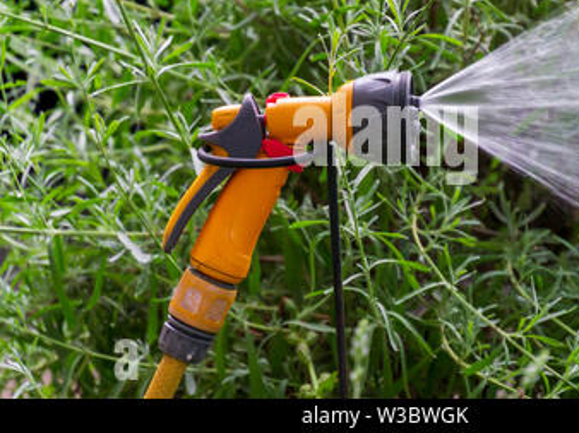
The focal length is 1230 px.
> The orange plastic handle @ (x=237, y=223): how wide?
(a) 14 mm
(b) 22 mm
(c) 34 mm
(d) 9 mm
c
> What distance is there between the black hose connector @ (x=184, y=341) and the orange plastic handle @ (x=237, y=223)?
(a) 160 mm
(b) 44 mm
(c) 84 mm
c
> The black hose connector @ (x=184, y=341), length end to end?
(a) 9 mm
(b) 17 mm
(c) 32 mm
c
> Please report the distance between the lens and the black hose connector @ (x=184, y=341).
(a) 398 mm
(b) 778 mm
b
